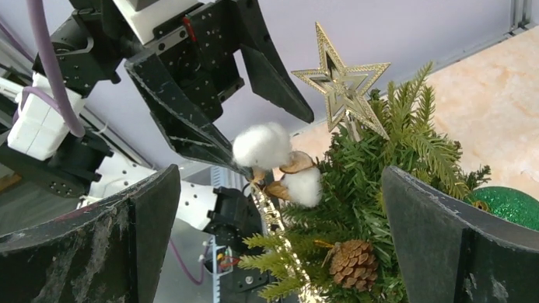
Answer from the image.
- The gold star right or left of gripper?
A. right
B. left
- A. right
- To close up the space between the gripper and the pine cone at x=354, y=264, which way should the gripper move sideways?
A. left
B. right
- B. right
- Which way, up or down in the image, would the gold star have to slide to end up at the pine cone?
A. up
B. down
- B. down
